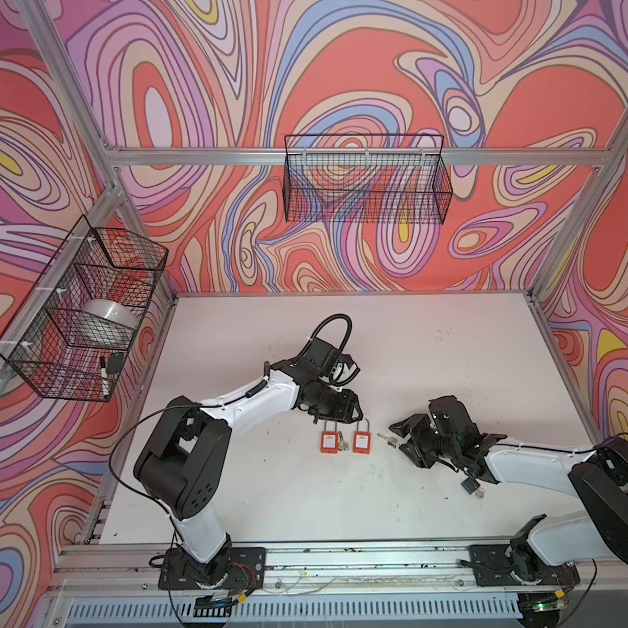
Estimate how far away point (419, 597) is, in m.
0.718
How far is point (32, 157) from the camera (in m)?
0.712
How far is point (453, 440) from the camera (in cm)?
70.7
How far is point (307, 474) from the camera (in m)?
0.874
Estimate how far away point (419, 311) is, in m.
1.218
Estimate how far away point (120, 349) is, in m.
0.772
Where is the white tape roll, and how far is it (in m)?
(111, 324), 0.718 m
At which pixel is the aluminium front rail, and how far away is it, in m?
(110, 570), 0.753 m
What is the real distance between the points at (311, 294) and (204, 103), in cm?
61.4
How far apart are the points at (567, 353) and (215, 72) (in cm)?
116.9
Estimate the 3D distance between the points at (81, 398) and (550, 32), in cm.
115.3
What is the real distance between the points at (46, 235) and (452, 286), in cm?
109.2
